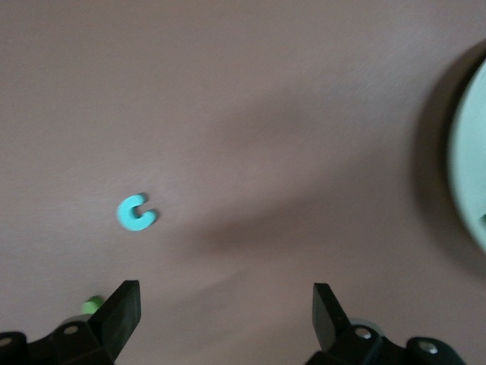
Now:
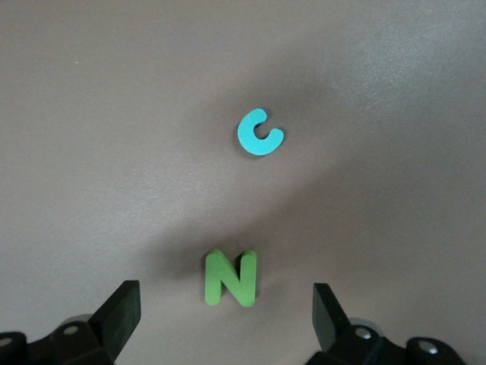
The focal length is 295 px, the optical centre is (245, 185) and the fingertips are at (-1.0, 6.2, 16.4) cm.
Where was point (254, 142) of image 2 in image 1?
[131, 221]
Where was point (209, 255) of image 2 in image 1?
[88, 302]
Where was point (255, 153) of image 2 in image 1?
[132, 230]
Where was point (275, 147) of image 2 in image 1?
[148, 224]
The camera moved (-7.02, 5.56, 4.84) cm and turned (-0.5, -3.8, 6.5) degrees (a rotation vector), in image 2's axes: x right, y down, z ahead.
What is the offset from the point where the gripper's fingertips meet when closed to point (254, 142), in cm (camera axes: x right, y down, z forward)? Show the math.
Match in image 1: (131, 221)
Lens distortion: small
Corrected for the turn = (131, 221) rotated by (0.5, 3.8, -6.5) degrees = (158, 229)
Parallax in x = 158 - 254 = -96 px
Pixels from centre = 158 - 245 = -87 px
Depth = (focal length * move right - pixels from centre * move ahead) / parallax = (295 * (-7.02) - (-87) * 4.84) / (-96) = (-2070.9 - (-421.08)) / (-96) = -1649.82 / (-96) = 17.2 cm
Right of the camera = (x - centre x) * depth / focal length = (254 - 245) * 17.2 / 295 = 0.5 cm
Down from the camera = (y - centre y) * depth / focal length = (142 - 185) * 17.2 / 295 = -2.5 cm
From the fingertips = (right, down, depth) - fingertips = (0.5, -2.5, 17.2) - (-1.0, 6.2, 16.4) = (1.5, -8.7, 0.8) cm
Would the fingertips close on that exact spot? no
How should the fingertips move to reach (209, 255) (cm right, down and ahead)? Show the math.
Match in image 1: (88, 302)
Lens distortion: small
Corrected for the turn = (88, 302) rotated by (0.5, 3.8, -6.5) degrees = (126, 311)
Parallax in x = 126 - 209 = -83 px
Pixels from centre = 126 - 245 = -119 px
Depth = (focal length * move right - pixels from centre * move ahead) / parallax = (295 * (-7.02) - (-119) * 4.84) / (-83) = (-2070.9 - (-575.96)) / (-83) = -1494.94 / (-83) = 18.0 cm
Right of the camera = (x - centre x) * depth / focal length = (209 - 245) * 18.0 / 295 = -2.2 cm
Down from the camera = (y - centre y) * depth / focal length = (255 - 185) * 18.0 / 295 = 4.3 cm
From the fingertips = (right, down, depth) - fingertips = (-2.2, 4.3, 18.0) - (-1.0, 6.2, 16.4) = (-1.2, -1.9, 1.6) cm
Would the fingertips close on that exact spot? no
